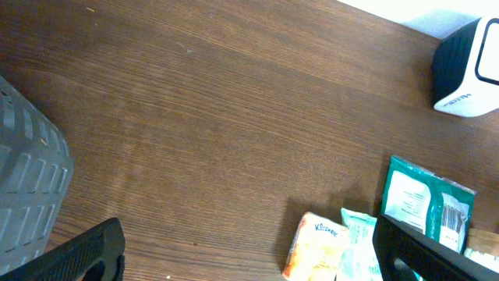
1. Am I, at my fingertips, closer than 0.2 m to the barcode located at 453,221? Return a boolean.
false
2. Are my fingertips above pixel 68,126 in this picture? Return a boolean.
false
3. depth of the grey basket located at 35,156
0.181 m
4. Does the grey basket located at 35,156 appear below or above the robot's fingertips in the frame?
above
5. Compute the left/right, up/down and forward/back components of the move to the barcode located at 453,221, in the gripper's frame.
right 0.276 m, down 0.175 m, forward 0.188 m
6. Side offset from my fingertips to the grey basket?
left 0.155 m
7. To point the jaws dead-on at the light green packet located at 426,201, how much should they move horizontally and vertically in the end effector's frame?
right 0.241 m, down 0.152 m
